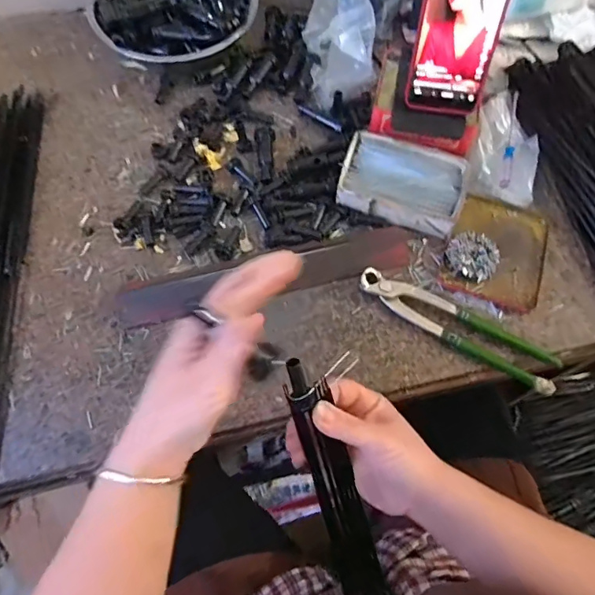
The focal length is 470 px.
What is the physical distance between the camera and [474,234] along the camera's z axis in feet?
1.597

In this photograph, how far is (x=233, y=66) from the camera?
583 mm

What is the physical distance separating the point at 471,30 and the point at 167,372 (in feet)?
1.377

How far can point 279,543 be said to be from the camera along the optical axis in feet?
1.941

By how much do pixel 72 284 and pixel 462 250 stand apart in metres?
0.397

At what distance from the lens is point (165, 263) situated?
0.488 m

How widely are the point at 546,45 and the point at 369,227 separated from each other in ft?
1.202

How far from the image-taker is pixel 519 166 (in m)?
0.508

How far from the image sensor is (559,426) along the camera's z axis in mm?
1031

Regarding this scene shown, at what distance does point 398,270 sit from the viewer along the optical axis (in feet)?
1.608

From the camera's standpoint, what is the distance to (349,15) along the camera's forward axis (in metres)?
0.563

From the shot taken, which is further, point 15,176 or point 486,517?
point 15,176

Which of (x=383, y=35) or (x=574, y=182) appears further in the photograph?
(x=383, y=35)

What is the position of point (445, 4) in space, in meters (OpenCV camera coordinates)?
(0.142, -0.280, 0.432)

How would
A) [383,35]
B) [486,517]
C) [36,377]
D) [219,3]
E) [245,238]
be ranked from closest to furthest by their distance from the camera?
[486,517] < [36,377] < [245,238] < [219,3] < [383,35]

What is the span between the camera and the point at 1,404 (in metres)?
0.433

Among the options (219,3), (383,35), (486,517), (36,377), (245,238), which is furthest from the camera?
(383,35)

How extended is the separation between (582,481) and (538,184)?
2.440 feet

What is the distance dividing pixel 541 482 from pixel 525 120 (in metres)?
0.781

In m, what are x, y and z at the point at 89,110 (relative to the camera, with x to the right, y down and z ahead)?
(-0.251, -0.227, 0.570)

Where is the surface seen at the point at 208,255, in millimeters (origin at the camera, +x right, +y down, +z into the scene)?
(-92, -45, 493)

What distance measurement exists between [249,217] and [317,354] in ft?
0.544

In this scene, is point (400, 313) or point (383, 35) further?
point (383, 35)
